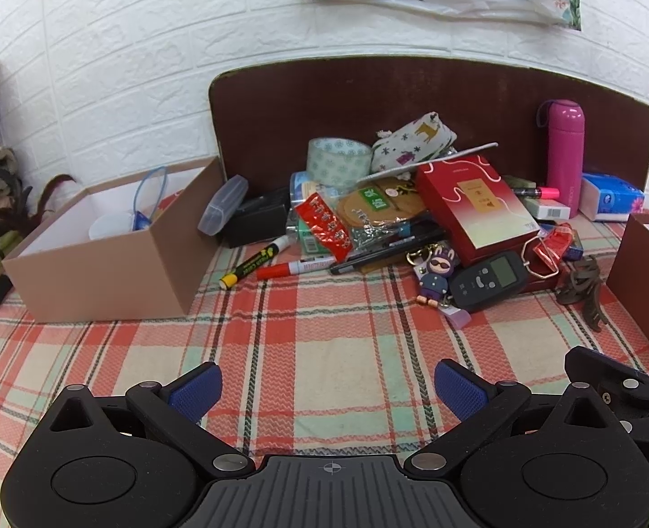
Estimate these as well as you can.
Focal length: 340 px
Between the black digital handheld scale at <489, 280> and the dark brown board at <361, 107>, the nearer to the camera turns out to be the black digital handheld scale.
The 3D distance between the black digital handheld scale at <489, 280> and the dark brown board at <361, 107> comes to 31.2 cm.
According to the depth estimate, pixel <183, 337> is 35.5 cm from the camera.
